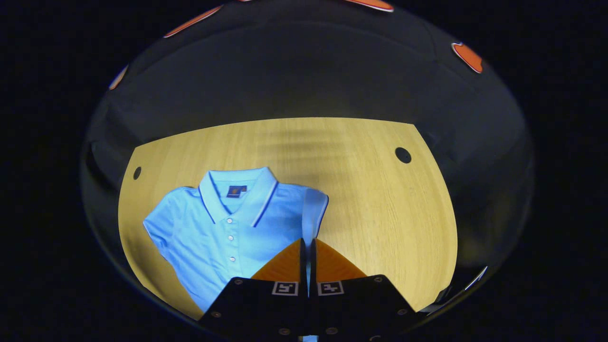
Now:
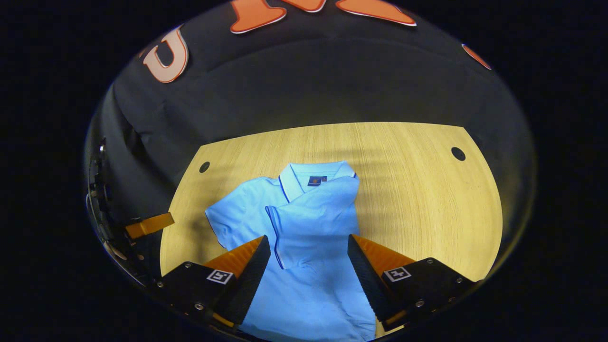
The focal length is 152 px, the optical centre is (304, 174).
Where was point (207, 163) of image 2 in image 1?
[139, 169]
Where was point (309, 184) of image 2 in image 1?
[229, 195]
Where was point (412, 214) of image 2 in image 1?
[343, 226]
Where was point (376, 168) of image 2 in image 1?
[303, 173]
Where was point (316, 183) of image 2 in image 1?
[235, 194]
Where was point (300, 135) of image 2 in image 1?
[224, 133]
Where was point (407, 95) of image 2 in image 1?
[350, 90]
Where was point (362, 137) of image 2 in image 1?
[290, 136]
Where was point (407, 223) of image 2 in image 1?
[337, 235]
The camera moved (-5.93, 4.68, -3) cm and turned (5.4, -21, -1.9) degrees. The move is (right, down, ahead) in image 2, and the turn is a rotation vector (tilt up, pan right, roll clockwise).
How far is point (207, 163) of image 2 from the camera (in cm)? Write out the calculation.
Match in image 1: (139, 169)
Lens distortion: too large to triangulate
Estimated depth ≈ 56.3 cm
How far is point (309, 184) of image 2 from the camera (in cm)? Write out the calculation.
Match in image 1: (229, 195)
Lens distortion: too large to triangulate
Estimated depth ≈ 35.1 cm
